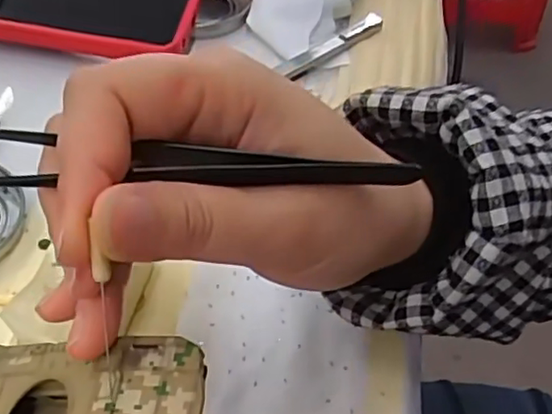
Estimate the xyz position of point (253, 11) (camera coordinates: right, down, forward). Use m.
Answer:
(-0.016, -0.125, 0.442)

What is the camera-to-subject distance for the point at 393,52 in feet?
1.436

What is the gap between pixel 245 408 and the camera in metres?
0.244

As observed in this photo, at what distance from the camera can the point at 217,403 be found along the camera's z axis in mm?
243

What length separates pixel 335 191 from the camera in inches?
7.10

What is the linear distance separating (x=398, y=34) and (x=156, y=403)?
353mm

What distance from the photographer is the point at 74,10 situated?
506 mm

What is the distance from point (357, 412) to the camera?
24.6cm

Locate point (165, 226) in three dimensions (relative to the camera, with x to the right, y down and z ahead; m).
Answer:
(-0.027, 0.005, 0.153)

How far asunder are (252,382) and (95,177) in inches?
5.35

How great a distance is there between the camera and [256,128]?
17.7 centimetres

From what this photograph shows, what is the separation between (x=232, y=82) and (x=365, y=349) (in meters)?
0.141

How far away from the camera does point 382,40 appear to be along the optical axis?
44.0cm

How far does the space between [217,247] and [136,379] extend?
4.2 cm

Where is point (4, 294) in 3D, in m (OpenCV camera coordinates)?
(-0.121, 0.040, 0.271)

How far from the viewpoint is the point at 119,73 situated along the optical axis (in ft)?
0.520
